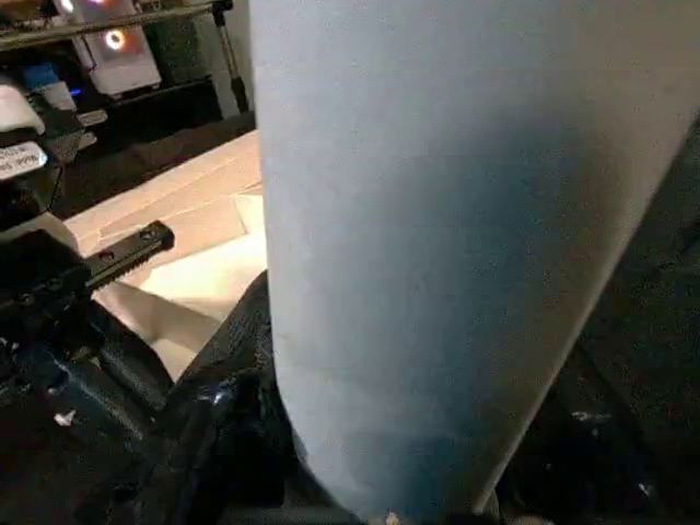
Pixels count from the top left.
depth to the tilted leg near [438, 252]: 0.049 m.
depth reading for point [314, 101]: 0.045 m.
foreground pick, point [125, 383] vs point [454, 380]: Point [454, 380].
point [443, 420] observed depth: 0.061 m.
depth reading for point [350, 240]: 0.051 m.
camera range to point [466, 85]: 0.041 m.
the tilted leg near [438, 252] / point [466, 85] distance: 0.018 m.
